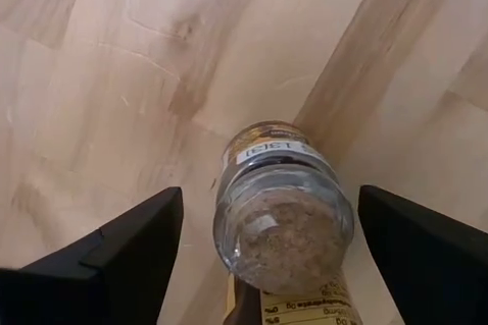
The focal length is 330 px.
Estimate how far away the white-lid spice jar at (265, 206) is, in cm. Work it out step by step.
Actual span ≈ 3.7 cm
Endpoints: (217, 200), (352, 217)
Span in pixels = √((352 - 217)² + (217 - 200)²) = 136 px
Depth = focal length · actual span / span in pixels = 330 · 3.7 / 136 = 9.0 cm
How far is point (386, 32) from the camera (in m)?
0.121
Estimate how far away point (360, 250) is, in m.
0.151
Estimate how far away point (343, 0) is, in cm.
11.7
